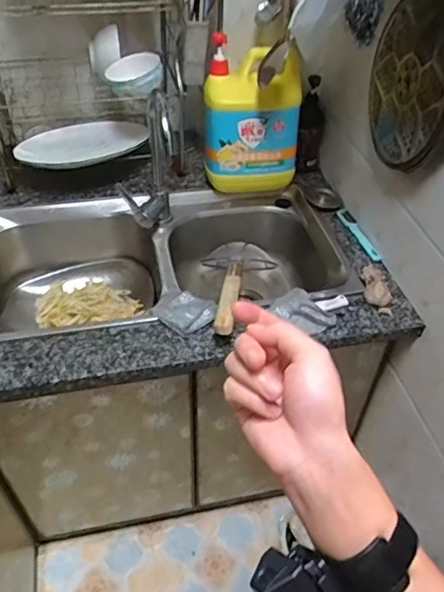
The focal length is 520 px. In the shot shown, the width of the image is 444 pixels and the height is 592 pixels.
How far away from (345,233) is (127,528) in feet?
3.158

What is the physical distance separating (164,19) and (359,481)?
1216 millimetres

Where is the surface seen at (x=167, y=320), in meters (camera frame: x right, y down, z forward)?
(-0.096, 0.044, 0.919)

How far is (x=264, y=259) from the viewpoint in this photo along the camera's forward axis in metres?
1.236

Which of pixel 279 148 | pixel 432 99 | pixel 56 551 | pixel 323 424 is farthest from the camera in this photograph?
pixel 56 551

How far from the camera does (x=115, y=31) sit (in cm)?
116.1

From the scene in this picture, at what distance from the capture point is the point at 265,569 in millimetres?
318

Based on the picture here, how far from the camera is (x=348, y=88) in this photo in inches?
45.10

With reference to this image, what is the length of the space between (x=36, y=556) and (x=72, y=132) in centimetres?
107.0

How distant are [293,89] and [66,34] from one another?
1.891 feet

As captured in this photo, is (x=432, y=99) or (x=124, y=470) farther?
(x=124, y=470)

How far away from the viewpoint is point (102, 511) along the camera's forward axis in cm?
129.6

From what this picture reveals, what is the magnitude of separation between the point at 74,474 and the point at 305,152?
3.045 ft

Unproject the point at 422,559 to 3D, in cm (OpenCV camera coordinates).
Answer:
(12.4, 16.3, 31.7)

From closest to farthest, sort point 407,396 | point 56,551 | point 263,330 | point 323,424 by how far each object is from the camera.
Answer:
point 323,424 < point 263,330 < point 407,396 < point 56,551

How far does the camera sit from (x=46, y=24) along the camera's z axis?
1260 mm

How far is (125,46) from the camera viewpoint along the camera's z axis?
1.270 m

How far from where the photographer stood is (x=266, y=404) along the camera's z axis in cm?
33.7

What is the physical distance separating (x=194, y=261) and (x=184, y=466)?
51.2 cm

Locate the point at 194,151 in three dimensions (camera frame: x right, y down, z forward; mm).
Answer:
(-73, -382, 1403)

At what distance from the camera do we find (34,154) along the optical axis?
1173mm

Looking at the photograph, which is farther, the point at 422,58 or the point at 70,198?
the point at 70,198

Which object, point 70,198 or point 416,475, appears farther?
point 70,198
